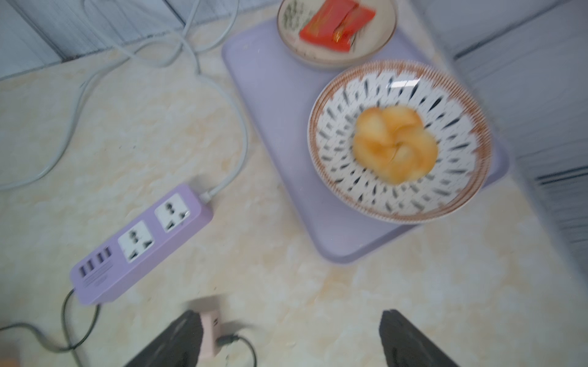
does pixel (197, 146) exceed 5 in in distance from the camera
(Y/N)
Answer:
Y
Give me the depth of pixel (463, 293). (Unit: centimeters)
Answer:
21.7 cm
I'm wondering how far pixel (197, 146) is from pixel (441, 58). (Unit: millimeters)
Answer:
375 mm
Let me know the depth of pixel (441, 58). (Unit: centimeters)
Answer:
30.5 cm
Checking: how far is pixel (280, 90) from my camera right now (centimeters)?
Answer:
30.5 cm
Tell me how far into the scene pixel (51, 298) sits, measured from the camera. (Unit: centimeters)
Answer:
24.8 cm
